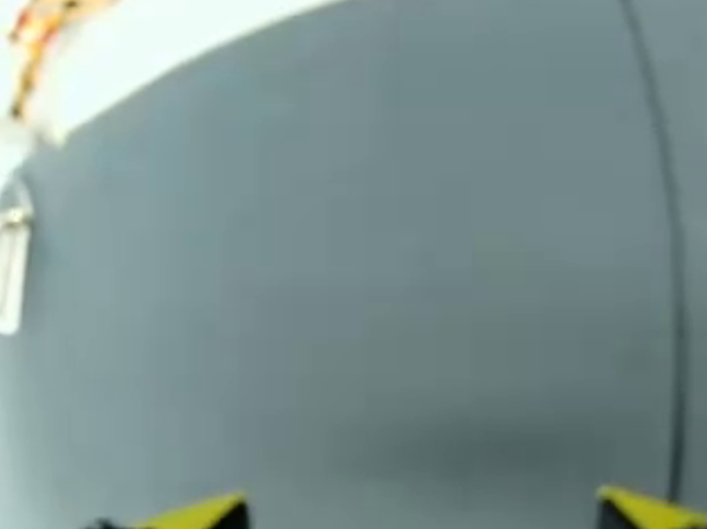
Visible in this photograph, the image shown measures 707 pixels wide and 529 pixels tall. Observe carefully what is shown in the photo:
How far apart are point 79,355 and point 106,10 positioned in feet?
9.497

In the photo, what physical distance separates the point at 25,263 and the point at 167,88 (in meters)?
0.304

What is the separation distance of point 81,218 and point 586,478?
19.55 inches

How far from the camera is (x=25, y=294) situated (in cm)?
49.7

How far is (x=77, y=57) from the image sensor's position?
237.5 centimetres

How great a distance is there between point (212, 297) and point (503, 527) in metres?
0.237

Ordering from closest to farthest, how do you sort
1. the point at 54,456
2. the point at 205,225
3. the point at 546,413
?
the point at 546,413 < the point at 205,225 < the point at 54,456

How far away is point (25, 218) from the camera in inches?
20.86

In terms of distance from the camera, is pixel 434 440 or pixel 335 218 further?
pixel 335 218

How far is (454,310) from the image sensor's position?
24.0cm

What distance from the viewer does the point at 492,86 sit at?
0.258m

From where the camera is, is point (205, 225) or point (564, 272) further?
point (205, 225)

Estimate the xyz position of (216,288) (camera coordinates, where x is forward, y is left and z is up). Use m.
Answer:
(0.323, 0.095, -0.015)

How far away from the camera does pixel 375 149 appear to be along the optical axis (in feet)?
0.935

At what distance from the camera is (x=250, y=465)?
0.281 metres

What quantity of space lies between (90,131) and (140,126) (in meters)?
0.117

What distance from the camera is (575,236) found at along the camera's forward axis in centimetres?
21.9

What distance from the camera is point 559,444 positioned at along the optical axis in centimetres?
20.0

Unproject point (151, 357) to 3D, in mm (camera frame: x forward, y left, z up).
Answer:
(345, 159, -68)

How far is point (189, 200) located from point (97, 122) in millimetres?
239

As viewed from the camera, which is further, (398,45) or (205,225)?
(205,225)

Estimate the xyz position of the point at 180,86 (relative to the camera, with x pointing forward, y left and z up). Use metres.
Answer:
(0.405, 0.164, 0.168)

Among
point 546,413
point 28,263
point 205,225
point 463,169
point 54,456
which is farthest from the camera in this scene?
point 28,263
